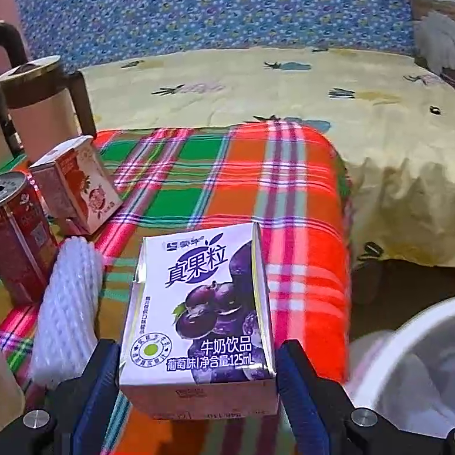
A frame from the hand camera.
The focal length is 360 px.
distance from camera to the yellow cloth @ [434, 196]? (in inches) 19.1 inches
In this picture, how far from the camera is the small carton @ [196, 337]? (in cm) 11.5 centimeters
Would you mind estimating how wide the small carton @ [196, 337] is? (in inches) 2.0 inches
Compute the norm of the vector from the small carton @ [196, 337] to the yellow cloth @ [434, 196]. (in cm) 55.2 centimeters
